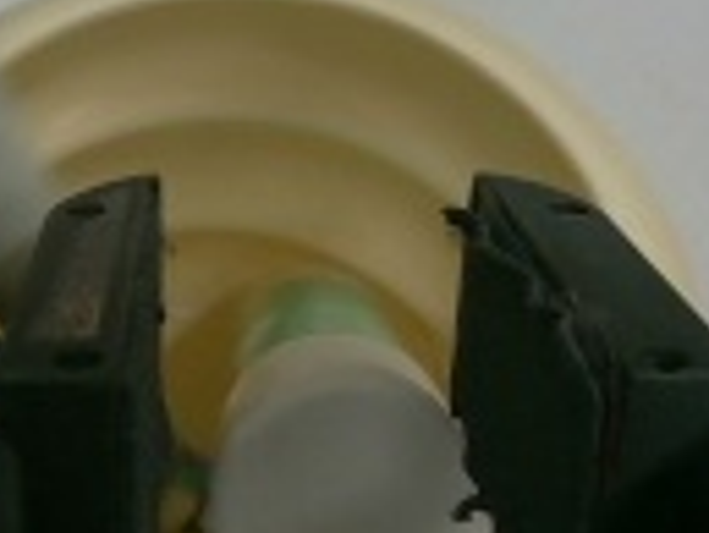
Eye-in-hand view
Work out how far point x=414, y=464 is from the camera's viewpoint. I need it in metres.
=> Around 0.087 metres
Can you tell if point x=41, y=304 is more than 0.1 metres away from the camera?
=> No
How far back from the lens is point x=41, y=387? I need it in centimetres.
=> Around 7.2 centimetres
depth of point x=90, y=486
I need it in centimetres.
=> Around 7.4 centimetres
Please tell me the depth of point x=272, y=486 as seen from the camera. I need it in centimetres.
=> Around 8.5 centimetres
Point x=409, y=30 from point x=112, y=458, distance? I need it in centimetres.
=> Around 8.0 centimetres
